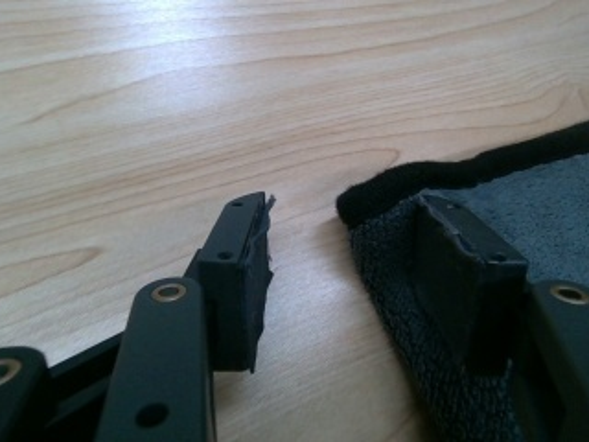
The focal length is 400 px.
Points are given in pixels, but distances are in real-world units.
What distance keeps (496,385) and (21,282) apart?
111mm

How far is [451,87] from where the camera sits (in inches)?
6.34

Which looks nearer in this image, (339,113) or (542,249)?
(542,249)

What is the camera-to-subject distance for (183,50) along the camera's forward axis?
0.469 feet

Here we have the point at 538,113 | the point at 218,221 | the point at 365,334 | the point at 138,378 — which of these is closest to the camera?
the point at 138,378

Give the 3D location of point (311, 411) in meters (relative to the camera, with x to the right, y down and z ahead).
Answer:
(0.004, 0.046, 0.097)

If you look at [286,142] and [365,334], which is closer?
[365,334]

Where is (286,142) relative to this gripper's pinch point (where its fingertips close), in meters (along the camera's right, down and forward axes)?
(-0.015, -0.028, 0.021)

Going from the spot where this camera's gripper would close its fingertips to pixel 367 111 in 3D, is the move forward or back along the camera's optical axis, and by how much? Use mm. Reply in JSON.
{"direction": "forward", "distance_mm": 35}

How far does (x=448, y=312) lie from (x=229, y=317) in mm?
44

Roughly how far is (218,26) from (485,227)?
0.405ft

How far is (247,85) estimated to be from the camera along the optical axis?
14.1 cm

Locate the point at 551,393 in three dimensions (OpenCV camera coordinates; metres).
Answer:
(0.039, 0.026, 0.060)

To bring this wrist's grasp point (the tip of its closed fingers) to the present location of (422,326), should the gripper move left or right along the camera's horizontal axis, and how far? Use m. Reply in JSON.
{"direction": "right", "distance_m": 0.018}

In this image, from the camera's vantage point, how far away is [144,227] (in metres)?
0.110

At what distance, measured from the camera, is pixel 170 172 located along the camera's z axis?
12.0 centimetres

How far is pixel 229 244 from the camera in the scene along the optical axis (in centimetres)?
7.7

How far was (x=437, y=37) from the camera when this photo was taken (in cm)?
17.4

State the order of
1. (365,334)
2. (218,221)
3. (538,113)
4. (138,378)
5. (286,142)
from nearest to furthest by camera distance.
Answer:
(138,378) → (218,221) → (365,334) → (286,142) → (538,113)

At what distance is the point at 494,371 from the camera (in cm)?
7.4

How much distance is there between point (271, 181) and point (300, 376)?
58 millimetres

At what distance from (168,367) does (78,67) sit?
11.7 centimetres

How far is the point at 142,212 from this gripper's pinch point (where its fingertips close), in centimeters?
5.5

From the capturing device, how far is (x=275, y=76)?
0.477 feet

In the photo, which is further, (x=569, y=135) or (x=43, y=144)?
(x=569, y=135)

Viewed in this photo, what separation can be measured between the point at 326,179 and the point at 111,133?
2.67 inches

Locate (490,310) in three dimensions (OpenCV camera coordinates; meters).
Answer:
(0.035, 0.016, 0.070)
